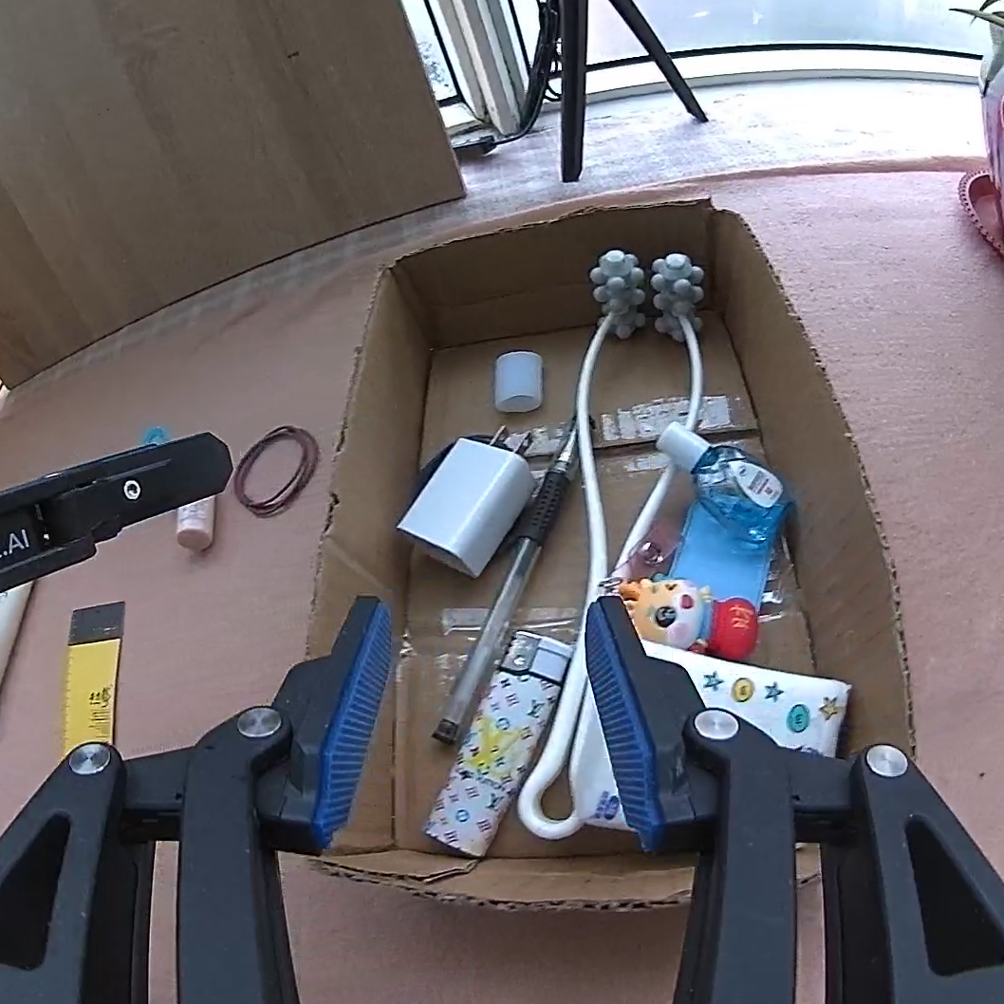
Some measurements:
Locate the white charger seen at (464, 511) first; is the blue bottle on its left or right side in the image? Right.
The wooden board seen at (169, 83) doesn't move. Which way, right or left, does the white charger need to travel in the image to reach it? Left.
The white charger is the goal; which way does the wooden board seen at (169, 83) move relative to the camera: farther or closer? Closer.
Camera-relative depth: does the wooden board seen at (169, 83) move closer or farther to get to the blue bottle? Closer.
